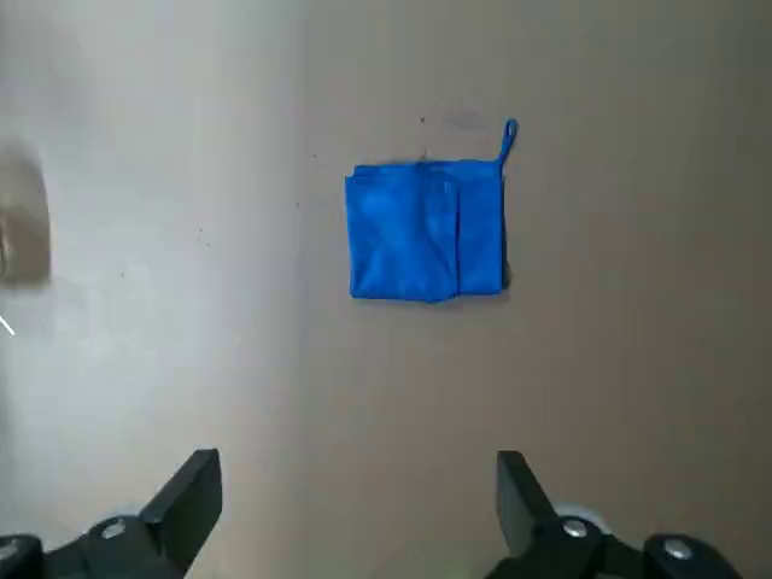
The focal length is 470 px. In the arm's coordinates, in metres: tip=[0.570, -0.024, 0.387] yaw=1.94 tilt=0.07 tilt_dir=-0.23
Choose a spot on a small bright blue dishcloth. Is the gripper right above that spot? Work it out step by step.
Small bright blue dishcloth: pixel (427, 241)
Spot straight below the gripper: (394, 283)
Error right in the image ≈ 0.036 m
Error up in the image ≈ 0.046 m
Image right, in the arm's axes = (cos(yaw), sin(yaw)) = (cos(1.94), sin(1.94)) = (-0.361, 0.933)
Image up, in the arm's axes = (-sin(yaw), cos(yaw)) = (-0.933, -0.361)
Move = error right · image right + error up · image up = 0.036 · (-0.361, 0.933) + 0.046 · (-0.933, -0.361) = (-0.056, 0.017) m
New position = tip + move = (0.570, -0.024) + (-0.056, 0.017) = (0.514, -0.007) m
Distance to move = √((-0.056)² + 0.017²) = 0.059 m
Lined up (within 0.02 m)? 0.059 ≥ 0.02, so no
